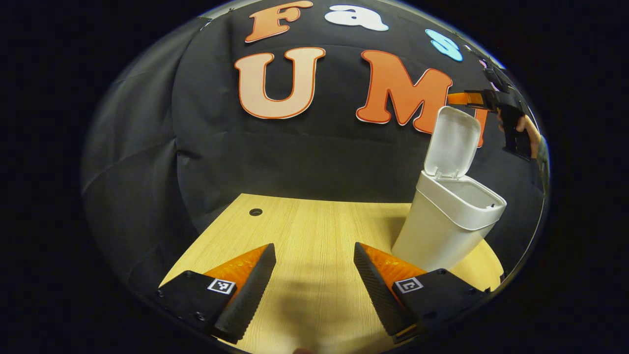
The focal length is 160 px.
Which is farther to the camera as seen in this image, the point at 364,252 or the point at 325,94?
the point at 325,94

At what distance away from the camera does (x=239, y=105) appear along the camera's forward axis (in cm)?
43.2

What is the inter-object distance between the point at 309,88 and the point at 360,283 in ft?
2.056

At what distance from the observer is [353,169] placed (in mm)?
535

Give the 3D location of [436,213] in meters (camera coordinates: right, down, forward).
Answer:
(0.241, 0.073, 0.234)

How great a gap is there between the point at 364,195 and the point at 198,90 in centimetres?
81.5

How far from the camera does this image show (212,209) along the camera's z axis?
55.5cm

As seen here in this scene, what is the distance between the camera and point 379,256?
110mm

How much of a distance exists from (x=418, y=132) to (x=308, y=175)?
0.442 m

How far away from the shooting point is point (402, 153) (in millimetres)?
492

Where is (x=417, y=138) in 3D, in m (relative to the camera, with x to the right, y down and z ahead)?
(0.370, -0.169, 0.458)

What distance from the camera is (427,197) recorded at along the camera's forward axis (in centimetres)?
27.3

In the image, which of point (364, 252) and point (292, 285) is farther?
point (292, 285)

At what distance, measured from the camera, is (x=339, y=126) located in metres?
0.458

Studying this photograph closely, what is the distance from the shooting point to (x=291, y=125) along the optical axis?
0.465 metres

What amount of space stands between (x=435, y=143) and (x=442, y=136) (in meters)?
0.030

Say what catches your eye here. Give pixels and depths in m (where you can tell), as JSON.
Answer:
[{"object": "wooden desk", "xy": [304, 241], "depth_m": 0.427}, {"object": "white garbage bin", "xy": [445, 228]}]

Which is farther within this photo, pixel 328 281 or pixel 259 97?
pixel 259 97
